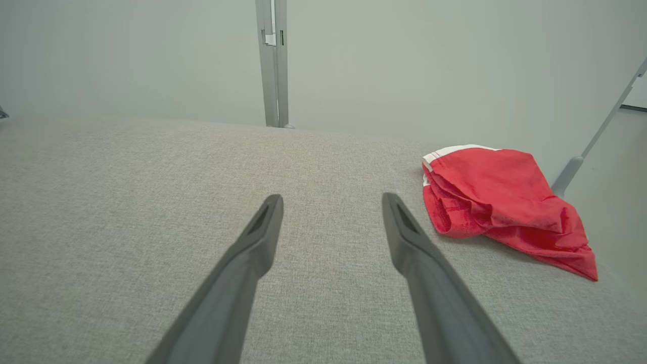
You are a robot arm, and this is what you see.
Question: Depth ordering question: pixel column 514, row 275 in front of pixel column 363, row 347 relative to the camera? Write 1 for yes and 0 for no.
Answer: 0

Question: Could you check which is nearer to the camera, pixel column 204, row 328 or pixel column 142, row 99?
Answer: pixel column 204, row 328

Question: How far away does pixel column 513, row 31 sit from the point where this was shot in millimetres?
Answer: 595 mm

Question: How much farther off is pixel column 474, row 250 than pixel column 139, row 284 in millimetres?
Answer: 57 mm

